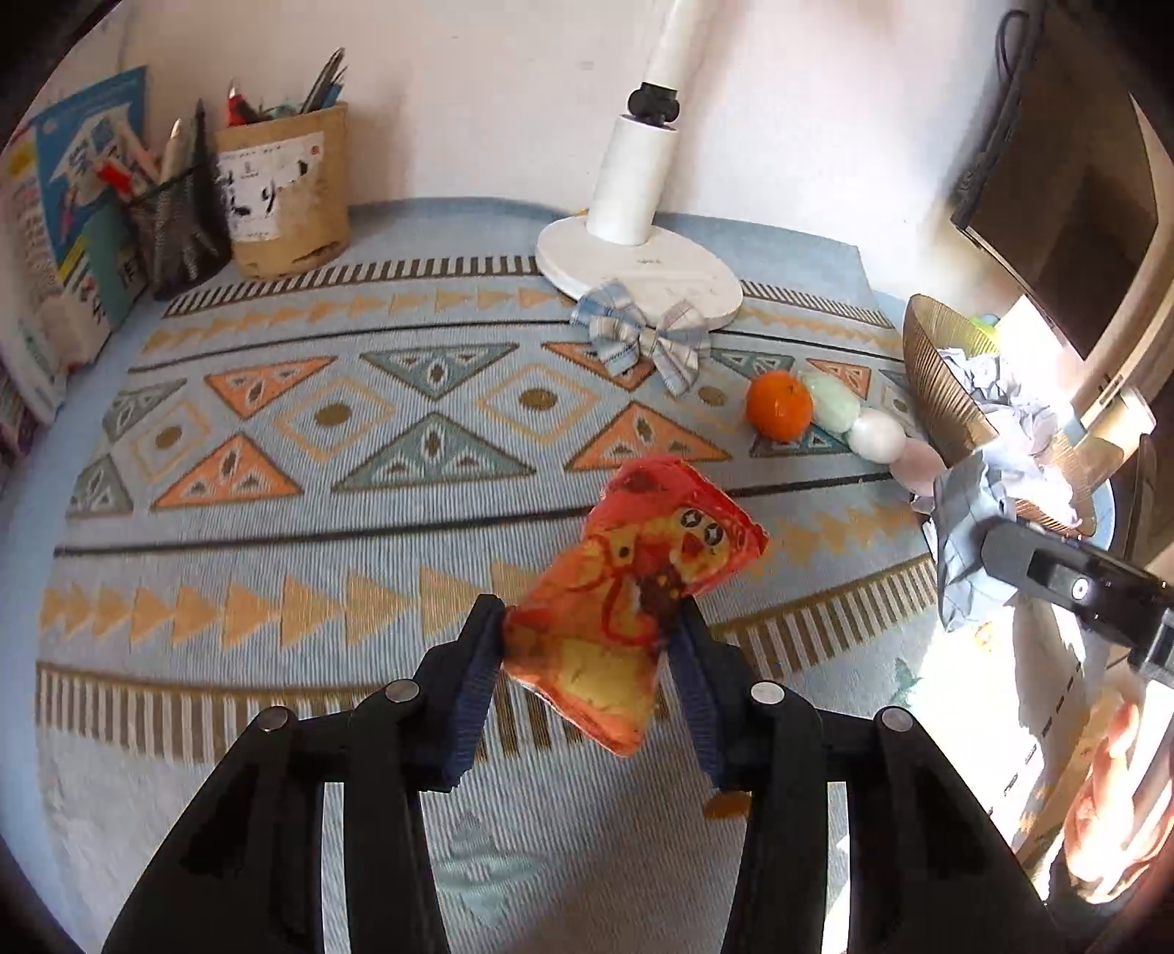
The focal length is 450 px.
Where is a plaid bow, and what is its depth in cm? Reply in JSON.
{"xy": [621, 332], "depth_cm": 23.4}
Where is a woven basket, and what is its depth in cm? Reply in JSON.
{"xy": [952, 419], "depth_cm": 22.2}
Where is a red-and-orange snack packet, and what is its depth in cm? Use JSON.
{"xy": [585, 637], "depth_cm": 10.4}
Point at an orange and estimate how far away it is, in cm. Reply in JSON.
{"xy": [776, 398], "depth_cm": 21.3}
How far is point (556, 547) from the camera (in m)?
0.170
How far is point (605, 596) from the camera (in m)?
0.109
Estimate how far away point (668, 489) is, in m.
0.125
